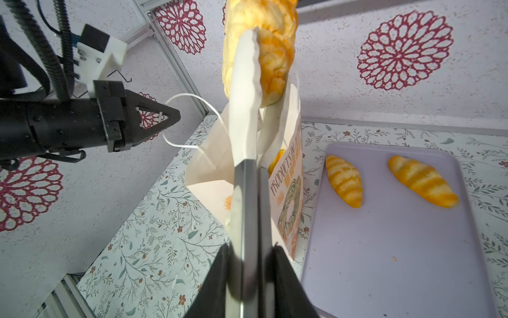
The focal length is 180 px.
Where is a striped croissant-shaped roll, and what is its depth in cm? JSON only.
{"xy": [343, 180], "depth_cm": 40.5}
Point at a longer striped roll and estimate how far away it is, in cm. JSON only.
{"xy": [423, 180], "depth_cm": 36.1}
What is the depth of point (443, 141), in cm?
43.0
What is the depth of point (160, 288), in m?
0.435
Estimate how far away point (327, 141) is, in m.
0.538
